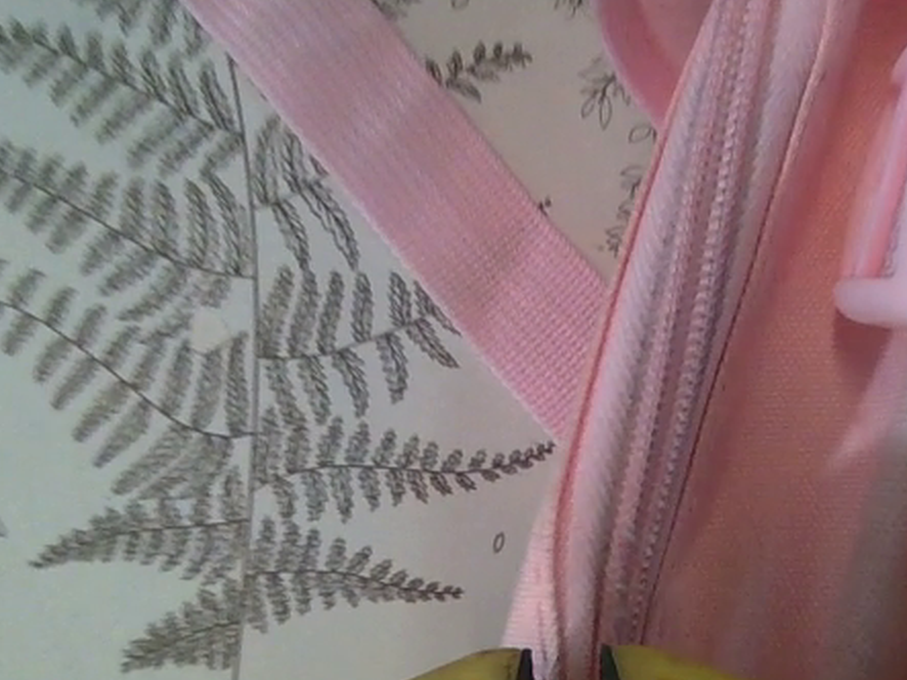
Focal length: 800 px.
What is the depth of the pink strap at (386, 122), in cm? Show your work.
Real size ≈ 2.5 cm
Edges: (330, 170), (435, 82)
Size in pixels = √((435 - 330)² + (170 - 82)²) = 137 px
Depth = focal length × real size / size in pixels = 800 × 2.5 / 137 = 14.6 cm
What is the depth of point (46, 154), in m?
0.122
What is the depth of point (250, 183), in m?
0.130
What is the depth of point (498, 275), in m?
0.138
